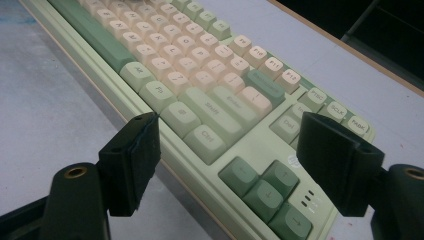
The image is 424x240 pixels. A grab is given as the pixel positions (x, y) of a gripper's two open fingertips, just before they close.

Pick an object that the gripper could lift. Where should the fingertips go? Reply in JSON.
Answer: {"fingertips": [[252, 77], [285, 62]]}

